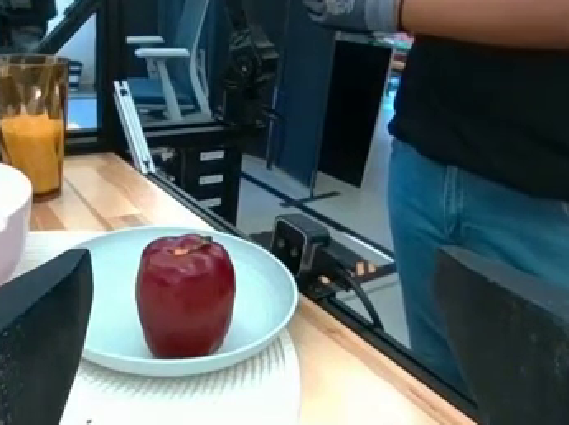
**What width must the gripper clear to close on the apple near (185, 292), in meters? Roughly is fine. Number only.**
0.06

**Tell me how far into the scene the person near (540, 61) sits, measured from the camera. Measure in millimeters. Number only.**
570

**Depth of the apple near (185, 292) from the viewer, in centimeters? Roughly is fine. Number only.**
33

